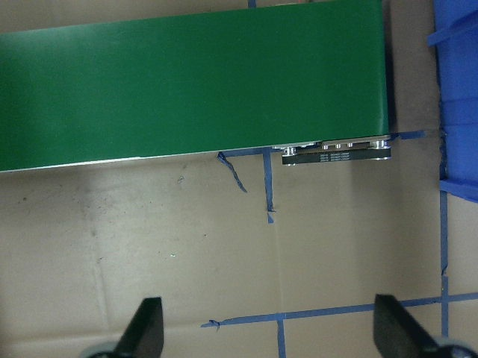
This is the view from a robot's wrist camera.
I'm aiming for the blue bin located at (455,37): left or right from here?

Right.

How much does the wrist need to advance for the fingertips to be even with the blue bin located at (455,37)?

0.274 meters.

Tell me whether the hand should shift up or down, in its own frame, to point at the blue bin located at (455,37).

Up.

